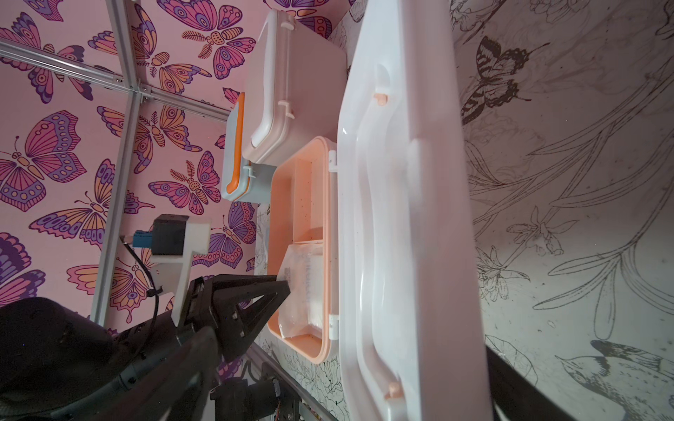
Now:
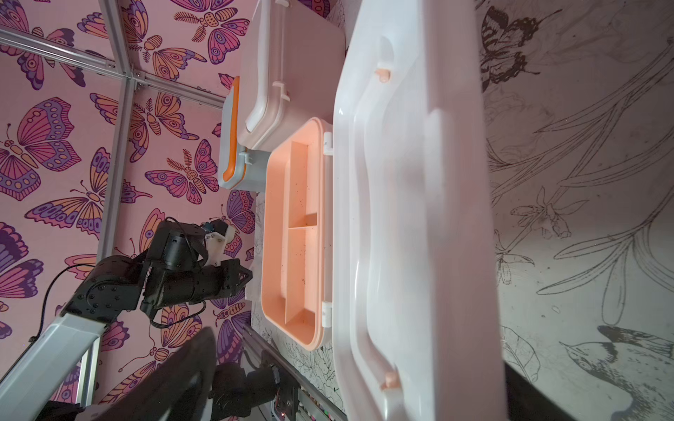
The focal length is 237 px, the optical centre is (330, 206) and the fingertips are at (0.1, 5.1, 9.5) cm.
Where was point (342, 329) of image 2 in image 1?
[349, 342]
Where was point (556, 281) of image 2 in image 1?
[551, 296]
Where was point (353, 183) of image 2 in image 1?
[358, 200]
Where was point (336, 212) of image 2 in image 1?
[341, 226]
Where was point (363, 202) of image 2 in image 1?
[367, 219]
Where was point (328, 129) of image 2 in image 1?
[333, 148]
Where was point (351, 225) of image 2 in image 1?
[356, 240]
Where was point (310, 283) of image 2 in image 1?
[316, 297]
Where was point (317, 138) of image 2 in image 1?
[321, 155]
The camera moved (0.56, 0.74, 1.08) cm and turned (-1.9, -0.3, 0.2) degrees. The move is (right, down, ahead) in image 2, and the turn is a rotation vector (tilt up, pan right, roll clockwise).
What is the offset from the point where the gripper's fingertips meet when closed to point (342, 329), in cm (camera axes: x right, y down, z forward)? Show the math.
Match in image 1: (349, 342)
Lens distortion: small
Corrected for the turn = (349, 342) rotated by (1.9, 0.3, -0.2) degrees = (350, 332)
Parallax in x = 350 - 342 = 8 px, too small to triangulate
Depth by eye ~ 19.4 cm
Right of the camera ~ 1.0 cm
Down from the camera ~ 9.4 cm
From the fingertips = (right, down, depth) - fingertips = (1.0, 9.4, 19.4) - (0.1, 5.1, 9.5) = (0.9, 4.3, 9.9) cm
Between the fingers? no
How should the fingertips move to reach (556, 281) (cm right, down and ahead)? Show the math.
Match in image 1: (551, 296)
Lens distortion: small
Corrected for the turn = (551, 296) rotated by (1.9, 0.3, -0.2) degrees = (551, 287)
Parallax in y = 287 - 281 = 6 px, too small to triangulate
Depth by eye ~ 18.2 cm
Right of the camera ~ 17.4 cm
Down from the camera ~ 5.4 cm
From the fingertips = (right, down, depth) - fingertips = (17.4, 5.4, 18.2) - (0.1, 5.1, 9.5) = (17.3, 0.3, 8.7) cm
Between the fingers? no
